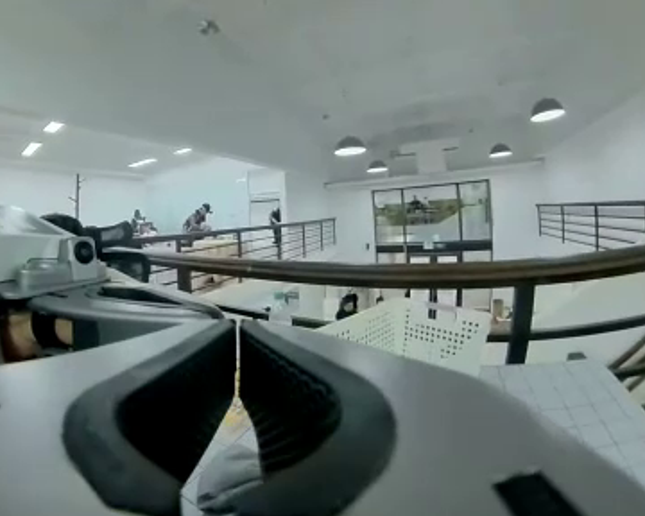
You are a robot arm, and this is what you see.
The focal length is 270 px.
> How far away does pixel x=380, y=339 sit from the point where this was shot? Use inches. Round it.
around 30 inches
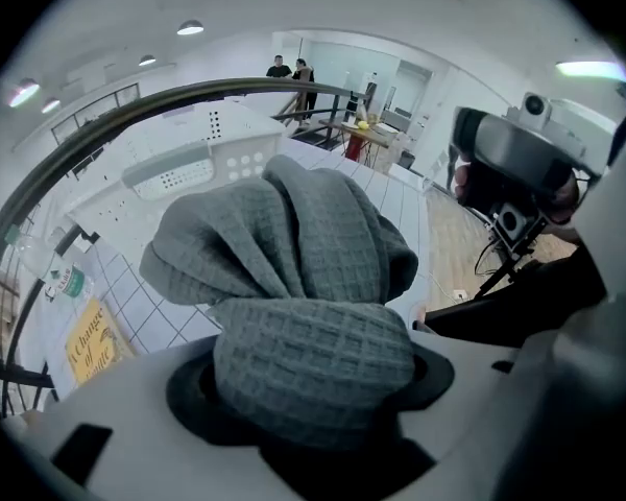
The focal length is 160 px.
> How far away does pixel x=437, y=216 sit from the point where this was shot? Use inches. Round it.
around 78 inches
